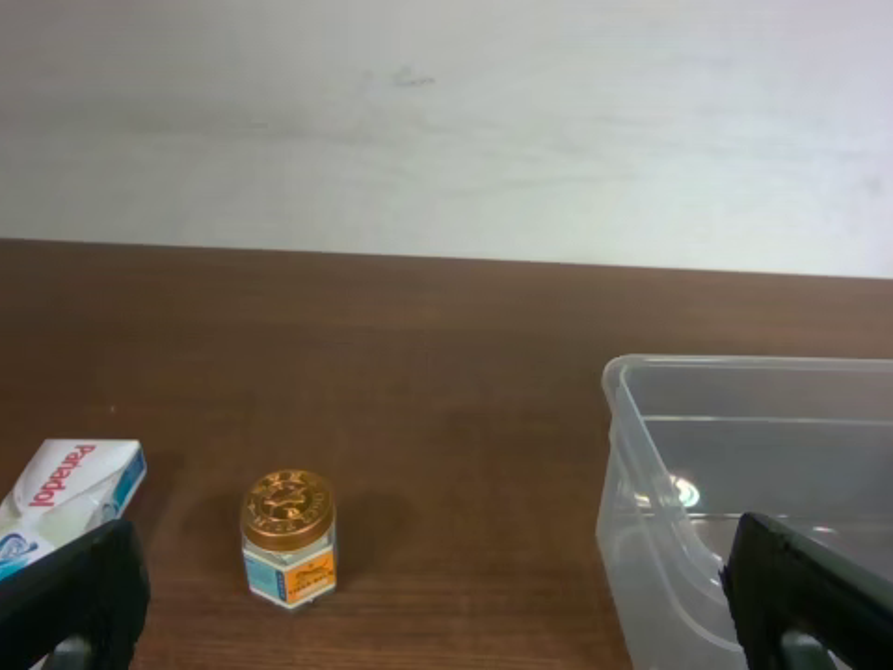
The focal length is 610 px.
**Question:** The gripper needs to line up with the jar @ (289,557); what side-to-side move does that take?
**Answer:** left: 6.5 centimeters

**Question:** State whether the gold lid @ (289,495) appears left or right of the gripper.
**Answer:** left

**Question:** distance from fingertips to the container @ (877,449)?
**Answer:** 30.9 centimeters

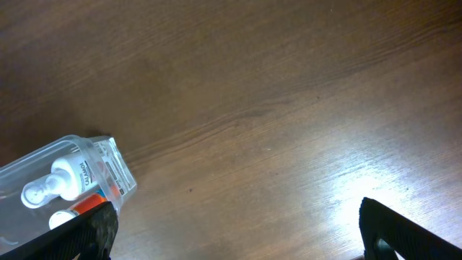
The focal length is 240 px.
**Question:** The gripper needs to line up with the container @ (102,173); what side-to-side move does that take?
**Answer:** left: 17.7 centimeters

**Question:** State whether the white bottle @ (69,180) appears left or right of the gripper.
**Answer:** left

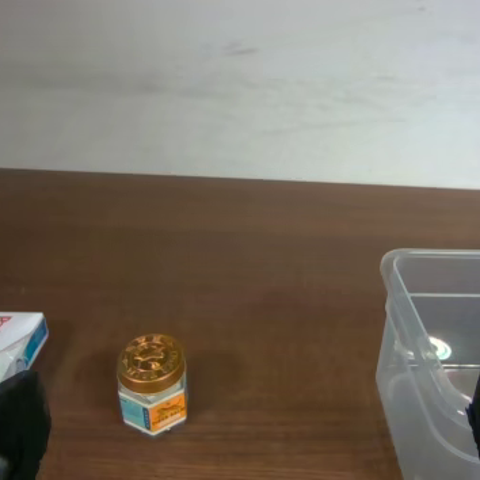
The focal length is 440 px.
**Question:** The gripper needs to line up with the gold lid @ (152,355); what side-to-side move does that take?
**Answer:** left: 6.7 centimeters

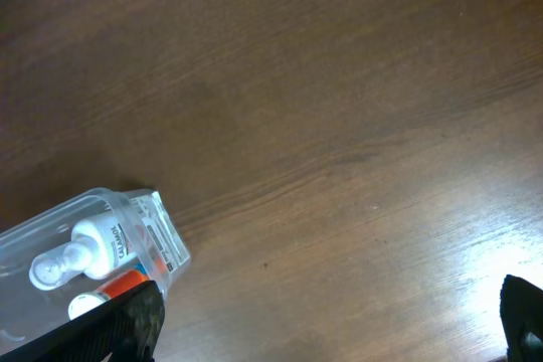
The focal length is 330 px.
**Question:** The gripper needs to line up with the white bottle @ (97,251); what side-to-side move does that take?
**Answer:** left: 21.3 centimeters

